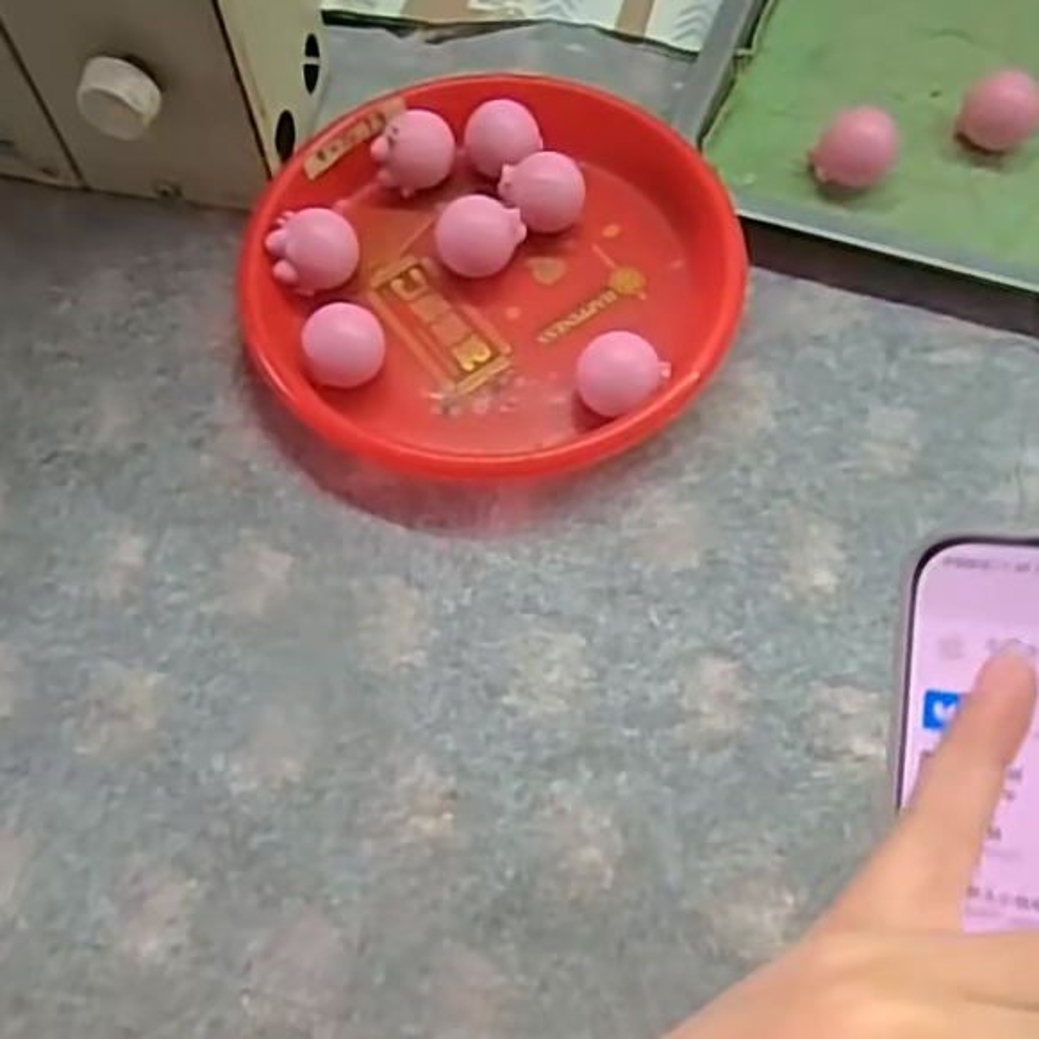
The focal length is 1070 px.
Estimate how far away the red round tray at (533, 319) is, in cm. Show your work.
Endpoints: (237, 275), (747, 275)
Physical size ≈ 18.8 cm
Apparent size = 747 - 237 = 510 px
Depth = focal length * physical size / apparent size = 1070 * 18.8 / 510 = 39.4 cm
